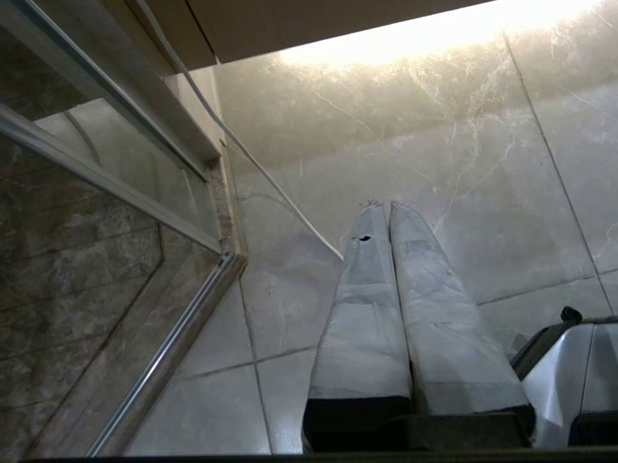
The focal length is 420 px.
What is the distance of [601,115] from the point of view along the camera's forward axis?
68.9 centimetres

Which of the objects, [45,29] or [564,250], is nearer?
[45,29]

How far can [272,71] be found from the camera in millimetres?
784

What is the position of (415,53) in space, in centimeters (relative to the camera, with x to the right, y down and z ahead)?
(20.0, -33.4, 76.2)

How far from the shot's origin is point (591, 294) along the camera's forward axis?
61.6 cm

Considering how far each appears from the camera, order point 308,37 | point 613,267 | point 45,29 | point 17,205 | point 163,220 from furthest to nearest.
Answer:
point 17,205, point 613,267, point 308,37, point 163,220, point 45,29

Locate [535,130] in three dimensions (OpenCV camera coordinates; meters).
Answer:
(0.401, -0.179, 0.696)

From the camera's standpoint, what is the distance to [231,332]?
2.175 ft

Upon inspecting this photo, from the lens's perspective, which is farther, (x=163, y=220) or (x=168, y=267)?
(x=168, y=267)

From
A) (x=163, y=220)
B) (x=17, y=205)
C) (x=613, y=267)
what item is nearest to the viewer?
(x=163, y=220)

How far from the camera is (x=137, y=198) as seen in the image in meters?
0.422

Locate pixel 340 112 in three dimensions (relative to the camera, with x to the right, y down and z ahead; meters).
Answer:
(0.057, -0.216, 0.747)

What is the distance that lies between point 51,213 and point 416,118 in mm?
647

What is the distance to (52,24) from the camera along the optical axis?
1.201 feet

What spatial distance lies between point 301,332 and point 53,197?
1.580ft

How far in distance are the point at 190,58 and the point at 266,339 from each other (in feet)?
1.365

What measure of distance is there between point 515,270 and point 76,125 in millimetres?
615

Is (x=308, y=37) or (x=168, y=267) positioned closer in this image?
(x=308, y=37)

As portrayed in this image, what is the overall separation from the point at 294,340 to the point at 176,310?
185mm

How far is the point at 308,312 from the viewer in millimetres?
659

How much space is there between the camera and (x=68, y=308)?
68.3 centimetres

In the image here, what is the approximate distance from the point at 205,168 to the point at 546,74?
63.2cm

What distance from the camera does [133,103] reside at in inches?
19.01
